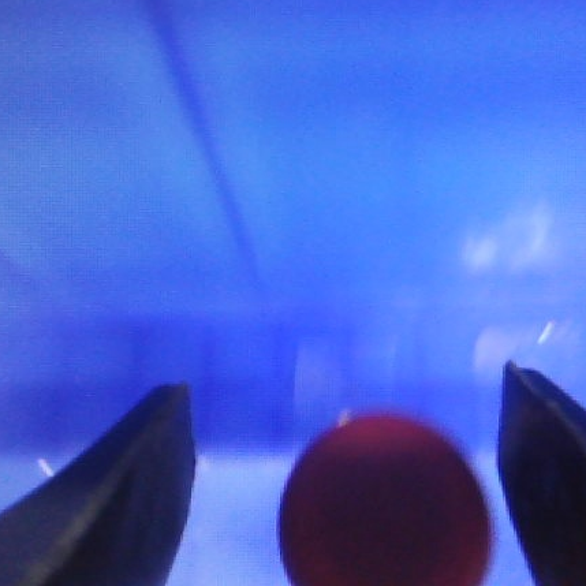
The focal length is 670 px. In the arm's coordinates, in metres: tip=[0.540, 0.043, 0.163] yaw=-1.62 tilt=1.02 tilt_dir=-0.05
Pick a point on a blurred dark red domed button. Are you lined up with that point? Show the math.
Blurred dark red domed button: at (387, 501)
Where the gripper would land if lowered vertically: (349, 456)
Error right in the picture ≈ 0.006 m
Error up in the picture ≈ -0.008 m
Picture right, in the arm's axes = (cos(yaw), sin(yaw)) = (cos(-1.62), sin(-1.62)) = (-0.049, -0.999)
Picture up, in the arm's axes = (-sin(yaw), cos(yaw)) = (0.999, -0.049)
Move = error right × picture right + error up × picture up = 0.006 × (-0.049, -0.999) + (-0.008) × (0.999, -0.049) = (-0.008, -0.006) m
Goal = tip + move = (0.540, 0.043) + (-0.008, -0.006) = (0.532, 0.037) m
Length of the move = √((-0.008)² + (-0.006)²) = 0.010 m
Lined up (within 0.02 m)? 0.010 < 0.02, so yes
